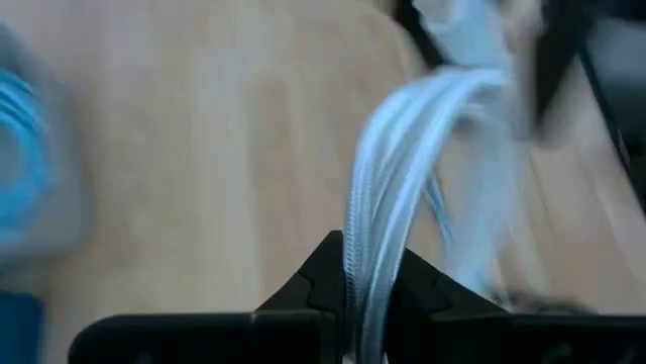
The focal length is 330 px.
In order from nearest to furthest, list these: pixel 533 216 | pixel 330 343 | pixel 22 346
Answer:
pixel 330 343, pixel 22 346, pixel 533 216

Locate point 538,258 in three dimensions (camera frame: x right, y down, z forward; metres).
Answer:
(0.214, 0.073, 0.325)

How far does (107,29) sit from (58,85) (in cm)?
8.1

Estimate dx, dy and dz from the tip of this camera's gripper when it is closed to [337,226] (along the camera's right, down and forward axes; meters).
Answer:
(0.002, 0.021, 0.209)

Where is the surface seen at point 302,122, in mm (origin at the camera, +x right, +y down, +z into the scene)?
(-25, -66, 346)

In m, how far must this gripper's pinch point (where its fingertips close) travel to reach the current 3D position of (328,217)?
0.211

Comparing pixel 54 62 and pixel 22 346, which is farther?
pixel 54 62

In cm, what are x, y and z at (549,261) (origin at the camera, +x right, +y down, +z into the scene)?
(22.5, 7.6, 32.5)

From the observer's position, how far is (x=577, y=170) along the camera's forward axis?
35.6cm

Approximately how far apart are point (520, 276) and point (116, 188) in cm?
40.2

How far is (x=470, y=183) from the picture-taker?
0.330m

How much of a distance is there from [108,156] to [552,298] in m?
0.457

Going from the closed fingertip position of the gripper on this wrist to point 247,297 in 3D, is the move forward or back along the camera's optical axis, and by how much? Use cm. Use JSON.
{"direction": "forward", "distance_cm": 18.5}

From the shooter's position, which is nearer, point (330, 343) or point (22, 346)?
point (330, 343)

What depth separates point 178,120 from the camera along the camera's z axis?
33.6 centimetres

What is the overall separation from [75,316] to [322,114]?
294mm

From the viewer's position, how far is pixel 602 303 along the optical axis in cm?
31.8

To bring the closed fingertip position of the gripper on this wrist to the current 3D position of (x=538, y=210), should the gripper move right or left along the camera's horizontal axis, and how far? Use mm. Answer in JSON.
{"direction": "right", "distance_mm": 213}

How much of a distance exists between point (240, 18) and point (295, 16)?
0.207ft

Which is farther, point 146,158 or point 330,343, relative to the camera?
point 146,158

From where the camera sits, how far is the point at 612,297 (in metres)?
0.320

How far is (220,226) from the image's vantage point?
31.0 centimetres

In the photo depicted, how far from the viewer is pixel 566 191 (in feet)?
1.140

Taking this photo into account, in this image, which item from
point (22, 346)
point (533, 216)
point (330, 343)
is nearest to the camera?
point (330, 343)

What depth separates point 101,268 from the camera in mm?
292

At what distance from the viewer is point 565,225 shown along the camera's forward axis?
13.27 inches

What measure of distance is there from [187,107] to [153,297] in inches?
7.42
